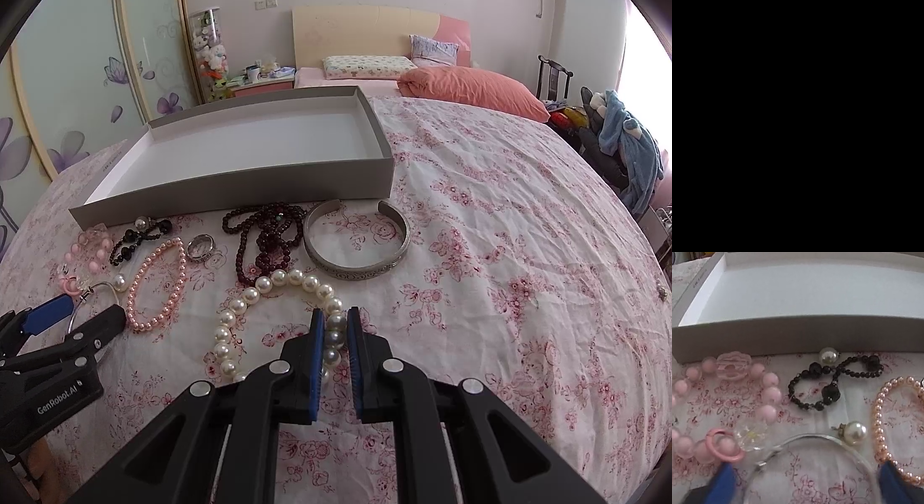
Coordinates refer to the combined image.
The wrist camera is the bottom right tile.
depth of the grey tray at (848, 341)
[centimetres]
16.6 centimeters

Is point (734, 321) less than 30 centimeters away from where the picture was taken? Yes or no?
yes

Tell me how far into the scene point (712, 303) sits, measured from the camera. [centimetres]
23.3 centimeters

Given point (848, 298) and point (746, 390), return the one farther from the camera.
point (848, 298)

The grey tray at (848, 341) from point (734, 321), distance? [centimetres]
7.8 centimeters

